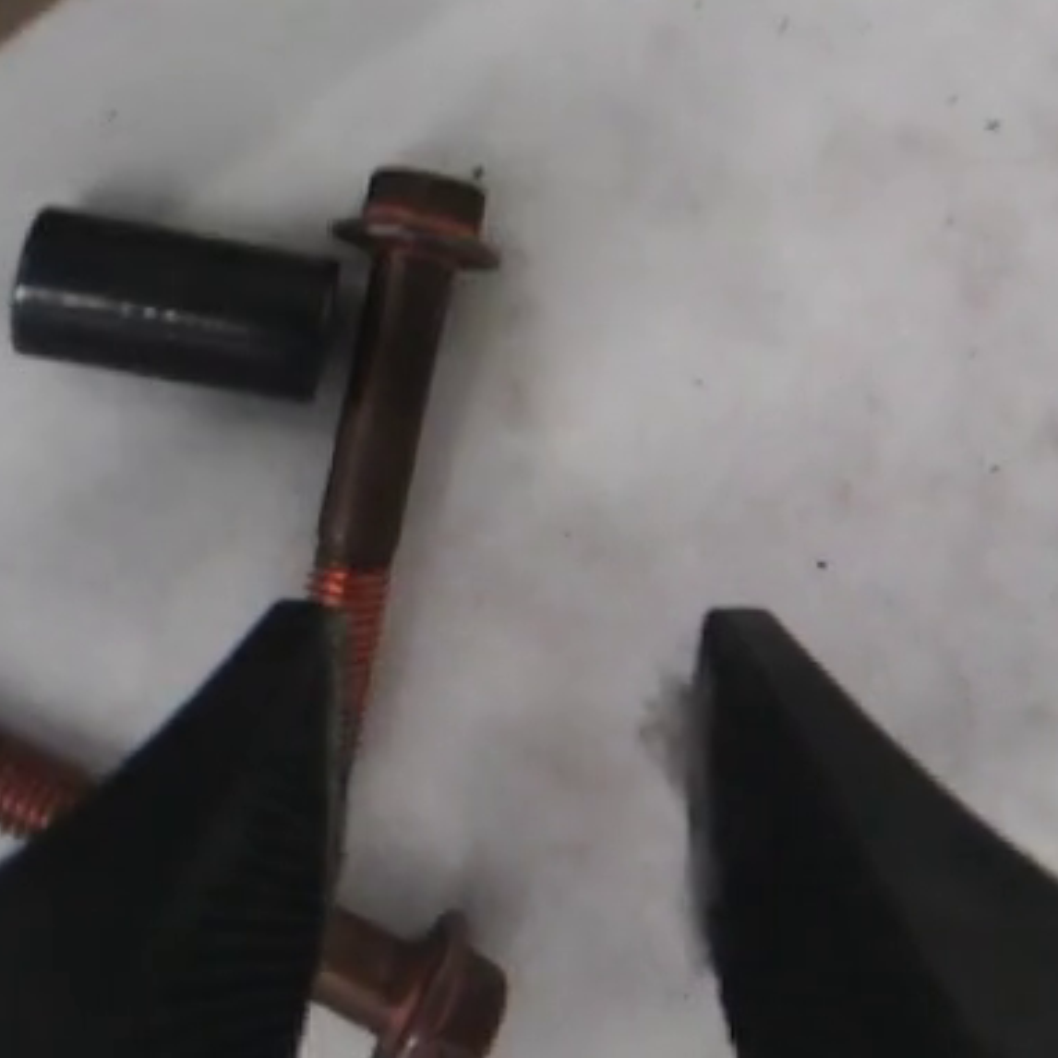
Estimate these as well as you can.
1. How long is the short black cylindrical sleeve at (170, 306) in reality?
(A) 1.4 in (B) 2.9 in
(A) 1.4 in
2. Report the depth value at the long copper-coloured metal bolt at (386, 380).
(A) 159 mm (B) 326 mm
(A) 159 mm
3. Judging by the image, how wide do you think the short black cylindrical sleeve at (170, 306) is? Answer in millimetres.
17 mm
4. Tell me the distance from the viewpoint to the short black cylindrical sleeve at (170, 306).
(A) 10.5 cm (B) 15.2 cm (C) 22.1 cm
(B) 15.2 cm
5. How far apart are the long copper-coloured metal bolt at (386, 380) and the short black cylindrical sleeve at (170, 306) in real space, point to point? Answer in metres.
0.026 m
